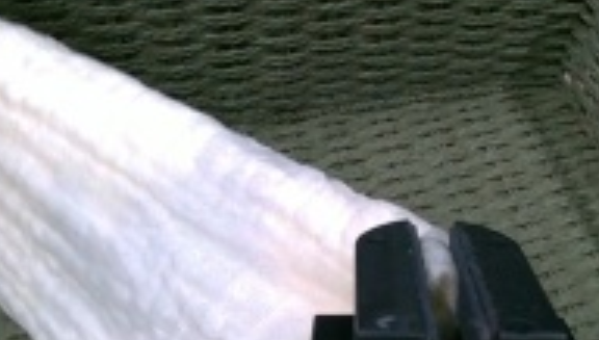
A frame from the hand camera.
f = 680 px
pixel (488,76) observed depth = 0.388m
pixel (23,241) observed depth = 0.174m
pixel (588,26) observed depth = 0.359m
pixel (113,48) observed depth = 0.325m
